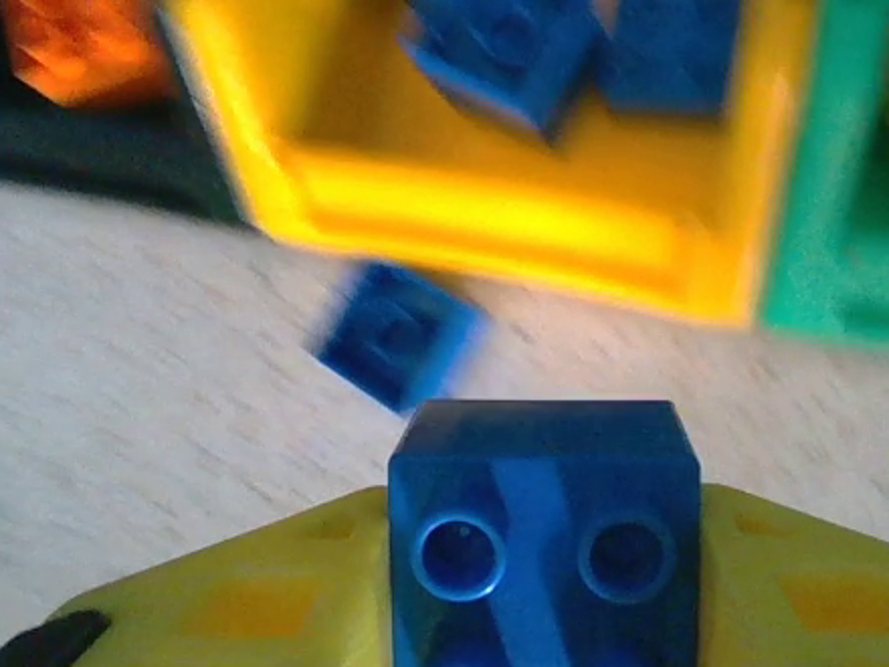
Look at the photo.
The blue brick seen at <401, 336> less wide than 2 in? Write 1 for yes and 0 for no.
1
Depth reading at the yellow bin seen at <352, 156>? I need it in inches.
7.1 in
